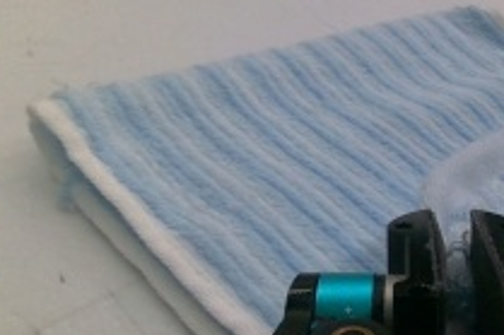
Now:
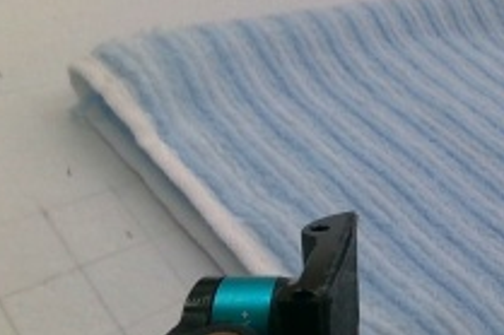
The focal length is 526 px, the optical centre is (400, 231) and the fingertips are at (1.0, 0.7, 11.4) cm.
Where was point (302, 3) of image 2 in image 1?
[282, 41]
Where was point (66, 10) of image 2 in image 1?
[50, 84]
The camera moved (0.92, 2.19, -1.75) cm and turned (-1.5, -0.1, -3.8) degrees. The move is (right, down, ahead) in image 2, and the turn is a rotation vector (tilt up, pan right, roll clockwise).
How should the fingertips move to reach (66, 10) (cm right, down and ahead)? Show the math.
In image 1: (50, 84)
Lens distortion: small
Corrected for the turn = (50, 84) rotated by (1.5, 0.1, 3.8) degrees = (59, 46)
Disparity in y = 46 - 10 = 36 px
Pixels from centre = 46 - 231 = -185 px
Depth = (focal length × move down - pixels from centre × move ahead) / disparity = (526 × 2.19 - (-185) × (-1.75)) / 36 = (1151.94 - 323.75) / 36 = 828.19 / 36 = 23.0 cm
Right of the camera ≈ -14.9 cm
Down from the camera ≈ -9.7 cm
Offset = (right, down, depth) - fingertips = (-14.9, -9.7, 23.0) - (1.0, 0.7, 11.4) = (-15.9, -10.4, 11.6) cm
Between the fingers? no
